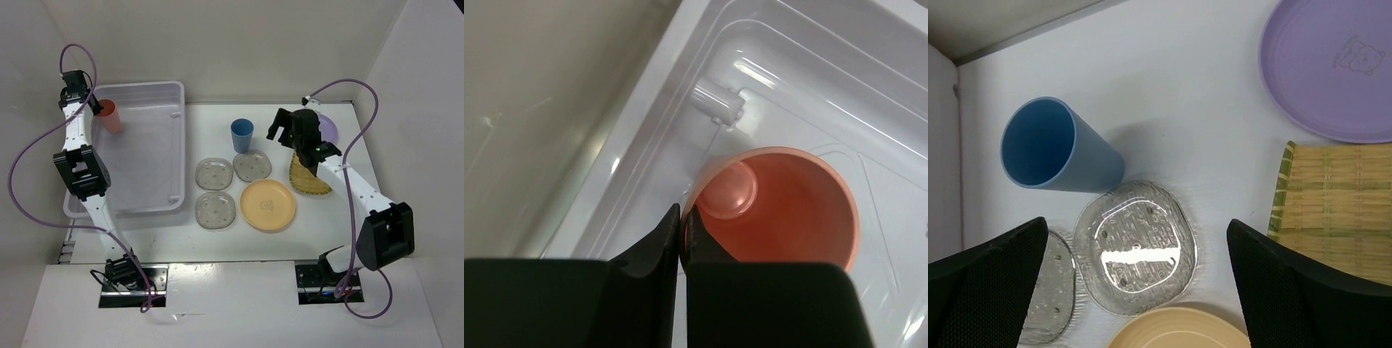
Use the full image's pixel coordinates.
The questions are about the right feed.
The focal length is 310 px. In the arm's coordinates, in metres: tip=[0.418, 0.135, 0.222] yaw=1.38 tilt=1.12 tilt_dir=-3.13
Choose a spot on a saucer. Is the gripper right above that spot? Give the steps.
Saucer: at (1149, 274)
Spot straight below the gripper: (1214, 240)
Error right in the image ≈ -0.074 m
Error up in the image ≈ -0.038 m
Image right, in the arm's axes = (cos(yaw), sin(yaw)) = (cos(1.38), sin(1.38)) = (0.190, 0.982)
Image up, in the arm's axes = (-sin(yaw), cos(yaw)) = (-0.982, 0.190)
Move = error right × image right + error up × image up = -0.074 × (0.190, 0.982) + (-0.038) × (-0.982, 0.190) = (0.023, -0.080) m
Target = tip + move = (0.418, 0.135) + (0.023, -0.080) = (0.441, 0.055) m
Distance to move = √(0.023² + (-0.080)²) = 0.083 m
Lined up (within 0.02 m)? 0.083 ≥ 0.02, so no
